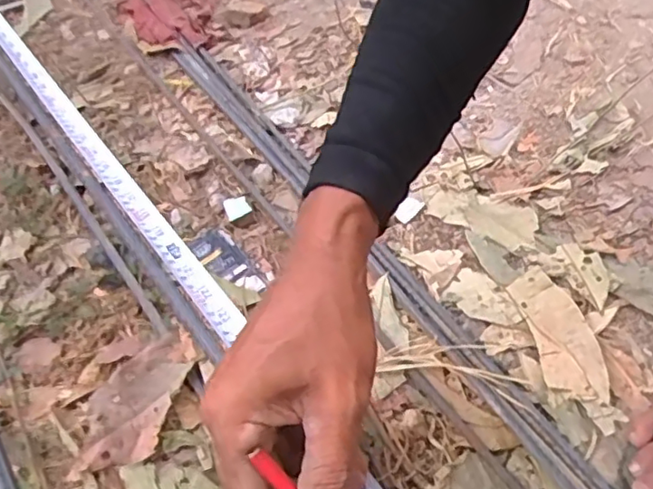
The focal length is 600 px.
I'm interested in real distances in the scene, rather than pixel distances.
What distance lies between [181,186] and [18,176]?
208 mm

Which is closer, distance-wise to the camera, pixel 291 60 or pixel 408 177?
pixel 408 177

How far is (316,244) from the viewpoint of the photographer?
29.3cm

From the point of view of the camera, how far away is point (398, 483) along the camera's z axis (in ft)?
1.561

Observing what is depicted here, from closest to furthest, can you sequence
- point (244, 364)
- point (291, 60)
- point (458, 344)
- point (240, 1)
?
point (244, 364) < point (458, 344) < point (291, 60) < point (240, 1)

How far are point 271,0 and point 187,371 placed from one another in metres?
0.669

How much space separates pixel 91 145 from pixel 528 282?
415 millimetres

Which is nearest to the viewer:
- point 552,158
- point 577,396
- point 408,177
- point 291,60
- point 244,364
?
point 244,364

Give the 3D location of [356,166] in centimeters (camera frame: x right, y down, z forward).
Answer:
(1.6, -4.0, 30.4)

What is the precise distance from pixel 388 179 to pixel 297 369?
11.3 centimetres

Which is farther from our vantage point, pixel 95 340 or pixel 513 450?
pixel 95 340

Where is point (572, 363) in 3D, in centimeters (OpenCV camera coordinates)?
(21.5, 10.4, 51.1)

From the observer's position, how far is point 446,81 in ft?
1.131

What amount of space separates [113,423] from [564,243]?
1.508ft

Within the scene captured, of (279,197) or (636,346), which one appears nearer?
(636,346)

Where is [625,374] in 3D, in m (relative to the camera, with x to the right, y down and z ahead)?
(0.259, 0.113, 0.506)

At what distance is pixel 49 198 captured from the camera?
73.6 cm

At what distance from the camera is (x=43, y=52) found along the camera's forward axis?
0.933 metres

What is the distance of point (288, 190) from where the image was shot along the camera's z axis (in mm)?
710

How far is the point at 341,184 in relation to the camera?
30.4 cm

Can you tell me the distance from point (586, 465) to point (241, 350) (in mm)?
331

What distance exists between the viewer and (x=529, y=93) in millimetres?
742

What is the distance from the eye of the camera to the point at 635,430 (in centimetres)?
46.1
